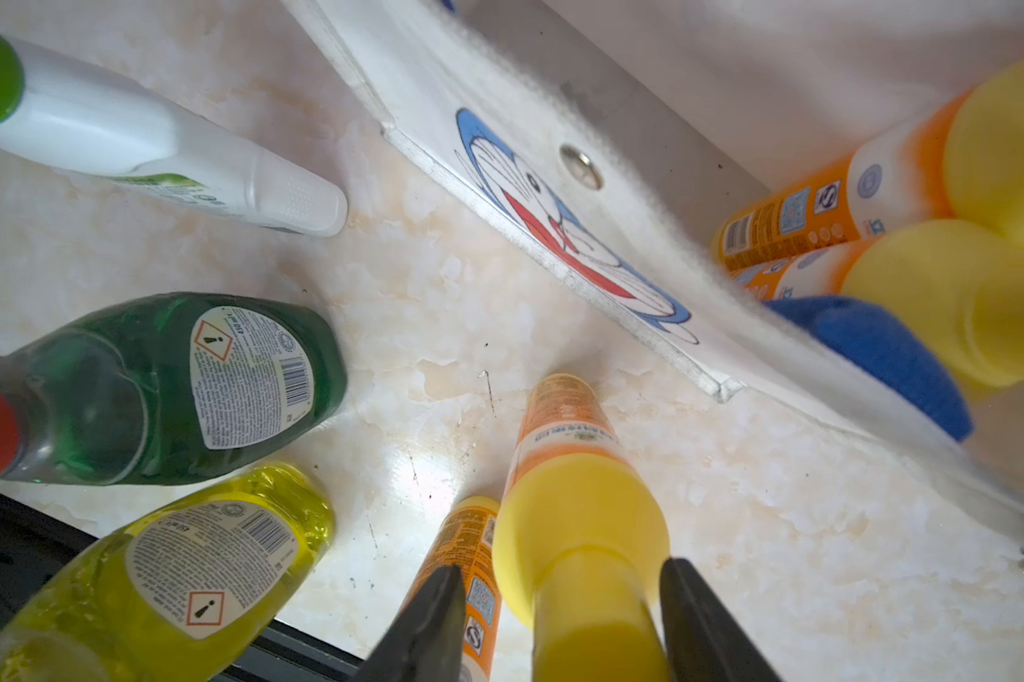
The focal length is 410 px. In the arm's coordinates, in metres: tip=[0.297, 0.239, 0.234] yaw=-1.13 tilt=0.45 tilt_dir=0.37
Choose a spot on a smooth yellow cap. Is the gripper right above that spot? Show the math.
Smooth yellow cap: at (599, 664)
Going straight down, the gripper lands at: (565, 588)
Offset right in the picture ~ 0.006 m
Offset up in the picture ~ -0.005 m
Picture right, in the arm's axes = (cos(yaw), sin(yaw)) = (cos(-1.13), sin(-1.13)) = (0.427, -0.904)
Picture up, in the arm's axes = (-sin(yaw), cos(yaw)) = (0.904, 0.427)
Move = offset right * picture right + offset up * picture up = 0.006 * (0.427, -0.904) + (-0.005) * (0.904, 0.427) = (-0.002, -0.008) m
New position = tip + move = (0.297, 0.239) + (-0.002, -0.008) = (0.295, 0.231) m
Distance to move = sqrt((-0.002)**2 + (-0.008)**2) = 0.008 m
Lined up (within 0.02 m)? 0.008 < 0.02, so yes
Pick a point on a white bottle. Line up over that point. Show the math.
White bottle: at (150, 144)
Going straight down, the gripper lands at: (565, 588)
Offset right in the picture ~ -0.163 m
Offset up in the picture ~ 0.124 m
Picture right, in the arm's axes = (cos(yaw), sin(yaw)) = (cos(-1.13), sin(-1.13)) = (0.427, -0.904)
Picture up, in the arm's axes = (-sin(yaw), cos(yaw)) = (0.904, 0.427)
Move = offset right * picture right + offset up * picture up = -0.163 * (0.427, -0.904) + 0.124 * (0.904, 0.427) = (0.042, 0.200) m
New position = tip + move = (0.297, 0.239) + (0.042, 0.200) = (0.339, 0.439) m
Distance to move = sqrt(0.042**2 + 0.200**2) = 0.204 m
Lined up before the move (within 0.02 m)? 0.204 >= 0.02, so no
